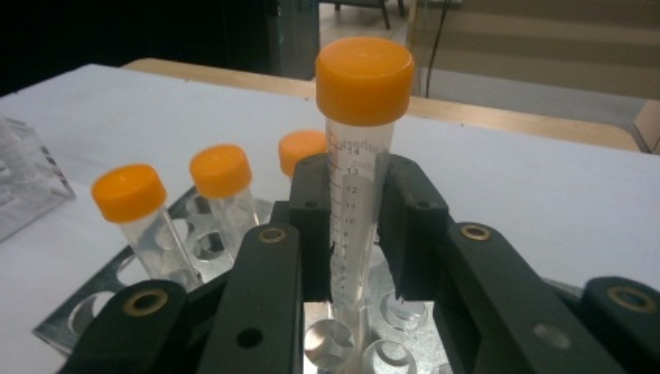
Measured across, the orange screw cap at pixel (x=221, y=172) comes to 2 cm.
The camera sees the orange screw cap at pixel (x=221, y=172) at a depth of 12 cm.
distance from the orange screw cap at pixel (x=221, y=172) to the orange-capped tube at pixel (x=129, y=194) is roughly 3 cm
